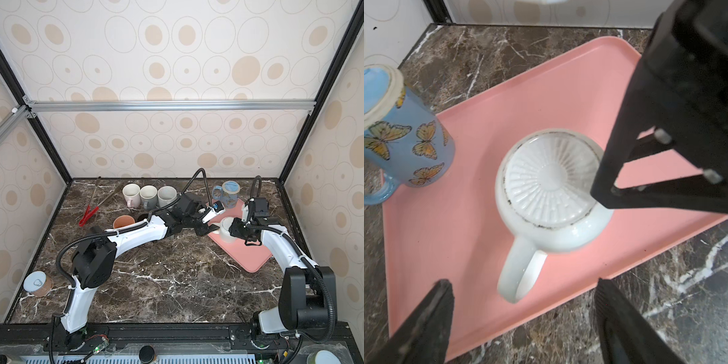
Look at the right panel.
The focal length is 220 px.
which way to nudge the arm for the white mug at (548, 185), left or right right
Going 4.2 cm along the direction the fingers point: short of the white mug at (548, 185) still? yes
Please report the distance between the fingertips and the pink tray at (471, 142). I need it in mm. 237 mm
